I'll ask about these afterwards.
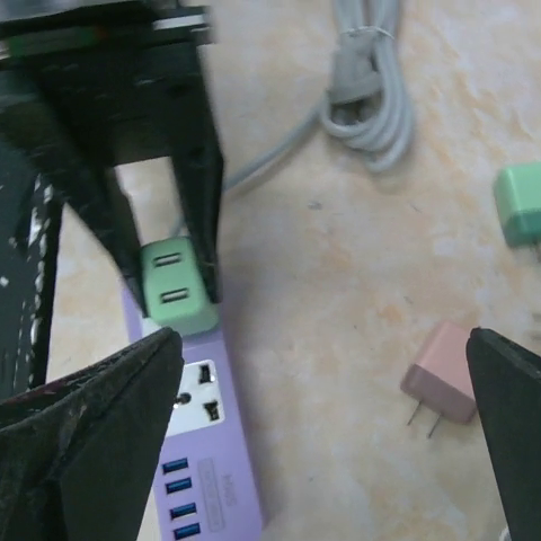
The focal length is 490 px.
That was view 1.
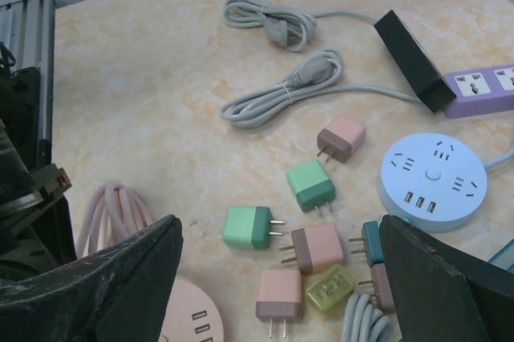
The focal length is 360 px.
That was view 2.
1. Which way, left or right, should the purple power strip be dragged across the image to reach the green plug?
left
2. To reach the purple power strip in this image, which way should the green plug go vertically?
up
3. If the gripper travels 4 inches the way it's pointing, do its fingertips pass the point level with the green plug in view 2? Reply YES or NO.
NO
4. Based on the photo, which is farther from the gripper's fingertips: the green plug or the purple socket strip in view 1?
the purple socket strip
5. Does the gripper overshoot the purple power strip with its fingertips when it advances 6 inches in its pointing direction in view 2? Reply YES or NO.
NO
